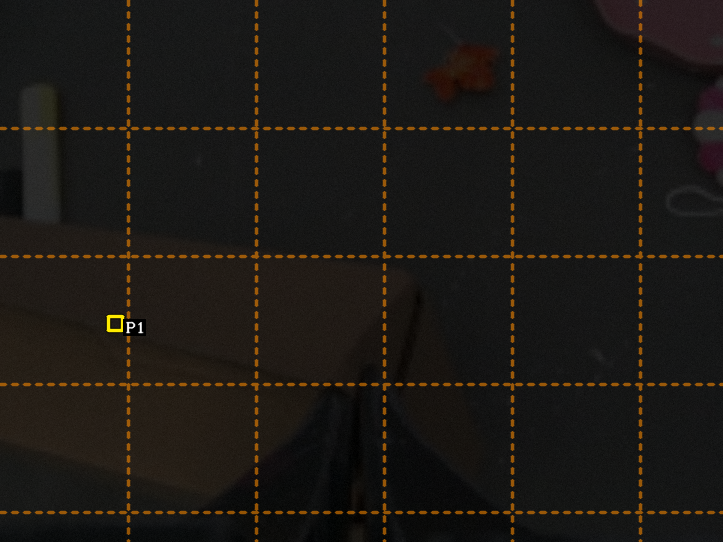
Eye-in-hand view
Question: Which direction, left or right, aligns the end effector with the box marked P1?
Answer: left

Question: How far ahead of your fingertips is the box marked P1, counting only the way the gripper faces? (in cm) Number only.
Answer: 2.9

